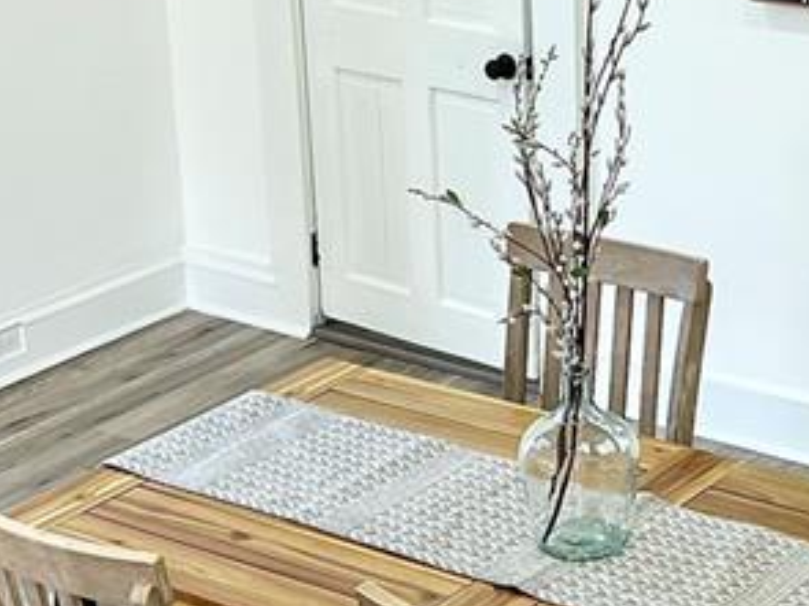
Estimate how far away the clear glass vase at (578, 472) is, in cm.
306.4
